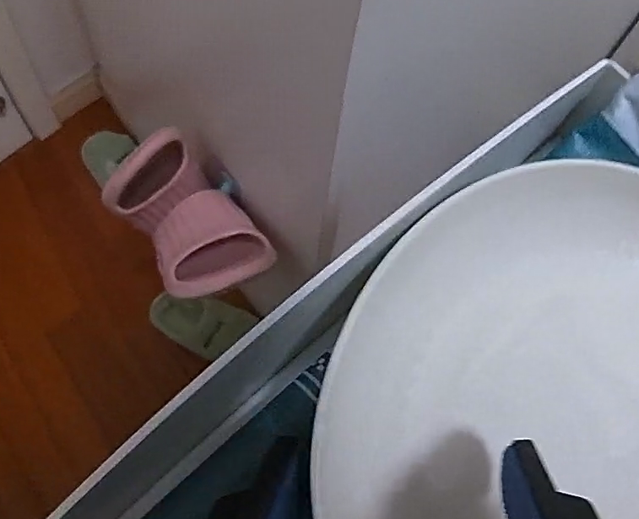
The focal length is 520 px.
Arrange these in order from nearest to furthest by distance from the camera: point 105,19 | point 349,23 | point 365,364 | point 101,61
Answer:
point 365,364 < point 349,23 < point 105,19 < point 101,61

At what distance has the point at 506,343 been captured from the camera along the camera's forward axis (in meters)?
0.140

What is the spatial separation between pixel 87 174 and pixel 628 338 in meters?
0.991

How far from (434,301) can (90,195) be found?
3.042ft

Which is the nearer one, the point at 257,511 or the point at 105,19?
the point at 257,511

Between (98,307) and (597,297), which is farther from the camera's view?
(98,307)

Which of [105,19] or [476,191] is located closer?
[476,191]

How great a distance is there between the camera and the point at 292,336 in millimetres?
129

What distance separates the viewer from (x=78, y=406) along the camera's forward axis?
76.2cm

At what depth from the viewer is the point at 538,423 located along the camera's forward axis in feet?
0.444

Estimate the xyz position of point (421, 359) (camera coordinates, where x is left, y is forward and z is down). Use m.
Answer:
(-0.026, 0.131, 0.026)

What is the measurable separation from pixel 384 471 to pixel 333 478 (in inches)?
0.69

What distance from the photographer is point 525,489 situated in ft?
0.294

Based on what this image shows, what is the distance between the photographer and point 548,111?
150 mm

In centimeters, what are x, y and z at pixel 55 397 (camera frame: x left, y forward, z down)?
(44.9, 76.4, 20.7)

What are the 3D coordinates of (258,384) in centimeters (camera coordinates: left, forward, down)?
(1.7, 13.7, 3.3)

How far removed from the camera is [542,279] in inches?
5.64

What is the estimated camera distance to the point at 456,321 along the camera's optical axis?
135 mm

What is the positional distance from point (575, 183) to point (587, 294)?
0.035 meters

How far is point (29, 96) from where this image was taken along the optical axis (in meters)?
0.850

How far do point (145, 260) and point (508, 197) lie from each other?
0.818 meters

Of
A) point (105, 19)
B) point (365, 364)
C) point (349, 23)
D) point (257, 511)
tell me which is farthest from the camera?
point (105, 19)

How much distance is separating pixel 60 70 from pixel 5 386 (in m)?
0.577
